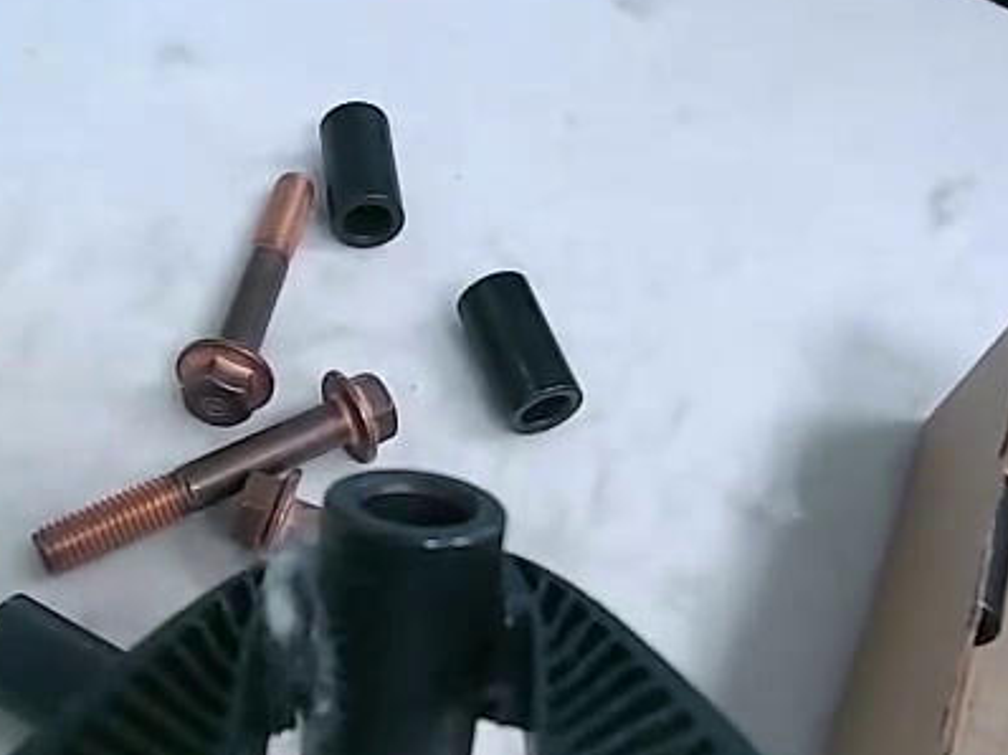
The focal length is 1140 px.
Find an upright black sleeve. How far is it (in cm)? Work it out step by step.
Position in the image: (391, 675)
Edges: (306, 642), (493, 679)
Apparent span = √((493 − 306)² + (679 − 642)²) = 191 px
Actual span ≈ 2.1 cm
Depth = focal length × actual span ÷ apparent span = 1140 × 2.1 ÷ 191 = 12.5 cm
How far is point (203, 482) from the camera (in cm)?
22.9
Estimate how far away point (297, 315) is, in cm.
27.3
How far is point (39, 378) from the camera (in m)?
0.248
